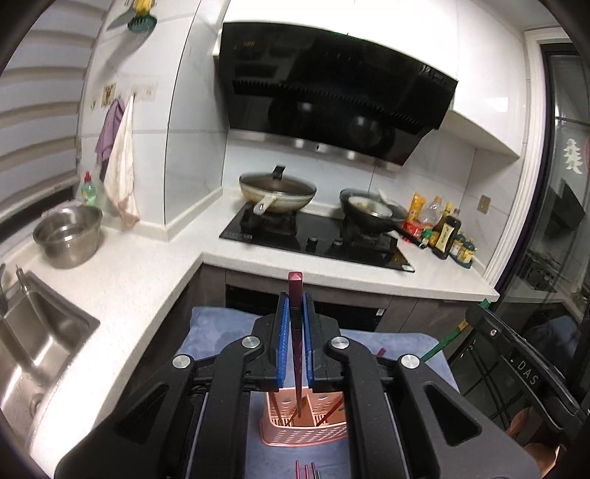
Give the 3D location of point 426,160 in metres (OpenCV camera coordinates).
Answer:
(0.747, -0.449, 1.083)

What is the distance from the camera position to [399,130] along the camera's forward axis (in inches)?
34.27

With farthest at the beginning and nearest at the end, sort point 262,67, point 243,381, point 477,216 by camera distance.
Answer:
point 477,216
point 262,67
point 243,381

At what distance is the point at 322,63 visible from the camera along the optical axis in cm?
61.3

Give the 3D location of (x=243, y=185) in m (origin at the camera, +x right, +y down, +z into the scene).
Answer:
(-0.202, -0.208, 0.847)

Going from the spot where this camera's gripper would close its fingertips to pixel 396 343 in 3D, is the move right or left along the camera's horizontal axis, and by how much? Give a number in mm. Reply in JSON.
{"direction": "right", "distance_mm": 282}

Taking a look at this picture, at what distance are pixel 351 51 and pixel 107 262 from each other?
3.392ft

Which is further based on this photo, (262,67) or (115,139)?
(262,67)

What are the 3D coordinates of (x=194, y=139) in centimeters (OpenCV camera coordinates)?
(-37.2, -36.6, 71.5)

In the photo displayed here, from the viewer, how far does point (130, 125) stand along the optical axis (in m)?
0.50

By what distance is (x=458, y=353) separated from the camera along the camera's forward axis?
949mm

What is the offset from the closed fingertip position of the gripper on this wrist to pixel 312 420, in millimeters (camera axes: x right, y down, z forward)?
(24, 228, 121)

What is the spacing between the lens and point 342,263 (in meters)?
0.79

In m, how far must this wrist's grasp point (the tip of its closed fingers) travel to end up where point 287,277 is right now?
0.58

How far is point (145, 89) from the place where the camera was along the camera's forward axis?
46.3cm

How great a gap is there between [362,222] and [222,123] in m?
0.79

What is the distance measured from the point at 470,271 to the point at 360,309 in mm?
728

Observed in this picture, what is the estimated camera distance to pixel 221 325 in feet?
1.65

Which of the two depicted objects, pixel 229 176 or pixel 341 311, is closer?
pixel 341 311

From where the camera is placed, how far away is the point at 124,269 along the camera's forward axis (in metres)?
0.50

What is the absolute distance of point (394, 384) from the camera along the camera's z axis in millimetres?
62

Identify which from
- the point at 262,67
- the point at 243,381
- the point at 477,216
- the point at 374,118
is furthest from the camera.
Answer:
the point at 477,216

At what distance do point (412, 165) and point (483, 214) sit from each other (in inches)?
20.27

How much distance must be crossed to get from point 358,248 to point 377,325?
1.070 feet

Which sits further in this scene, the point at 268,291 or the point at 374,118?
the point at 374,118

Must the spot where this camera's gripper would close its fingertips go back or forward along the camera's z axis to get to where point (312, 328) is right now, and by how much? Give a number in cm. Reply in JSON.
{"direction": "back", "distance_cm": 3.9}

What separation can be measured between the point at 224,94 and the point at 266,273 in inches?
31.98
